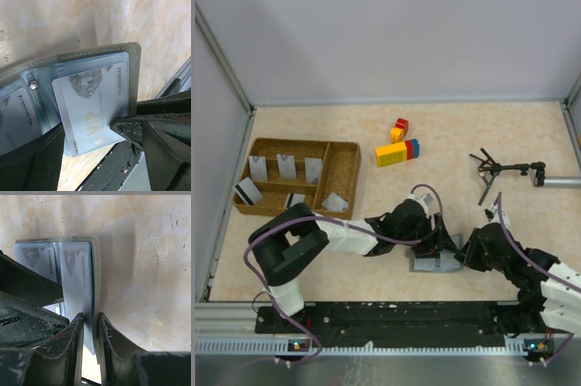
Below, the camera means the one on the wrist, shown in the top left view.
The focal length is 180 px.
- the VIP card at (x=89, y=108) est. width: 0.06 metres
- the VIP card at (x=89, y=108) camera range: 0.14 metres
